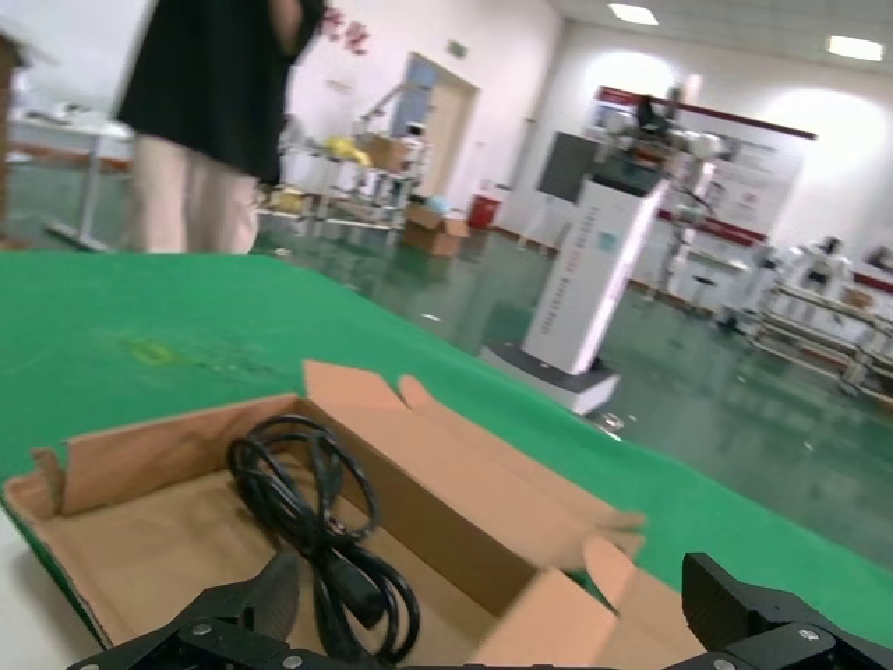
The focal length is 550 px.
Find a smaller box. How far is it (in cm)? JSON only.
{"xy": [436, 233], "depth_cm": 556.0}
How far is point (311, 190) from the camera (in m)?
5.007
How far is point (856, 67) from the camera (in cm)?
552.2
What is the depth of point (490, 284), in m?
5.042
